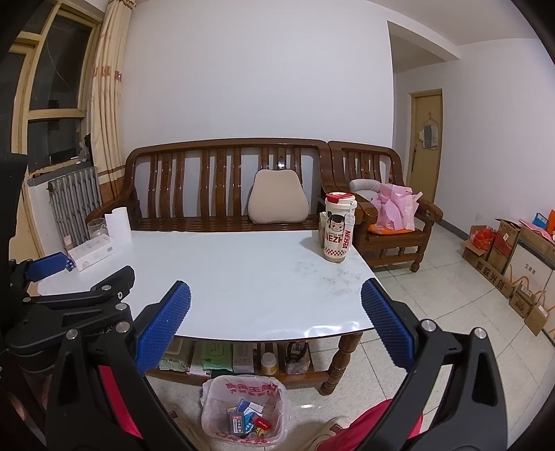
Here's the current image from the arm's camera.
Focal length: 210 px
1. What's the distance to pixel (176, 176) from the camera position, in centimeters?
Roughly 153.6 cm from the viewpoint.
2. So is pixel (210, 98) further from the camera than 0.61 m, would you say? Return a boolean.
True
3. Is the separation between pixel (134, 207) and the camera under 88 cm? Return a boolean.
False
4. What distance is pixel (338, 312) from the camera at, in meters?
The depth is 0.416 m.
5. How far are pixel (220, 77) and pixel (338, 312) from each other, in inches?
~67.9 in
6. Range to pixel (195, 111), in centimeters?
Around 142.5 cm.
